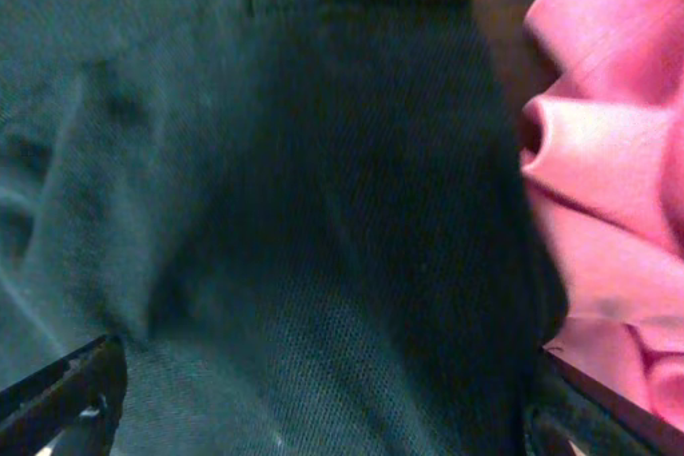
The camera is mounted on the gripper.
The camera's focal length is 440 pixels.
From the tips of the fingers, how far is it to the black cloth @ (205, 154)?
Answer: Roughly 56 mm.
alignment move for the garment @ (635, 162)?
Answer: 53 mm right; 49 mm up.
Range to the garment @ (635, 162)?
Answer: Roughly 71 mm.
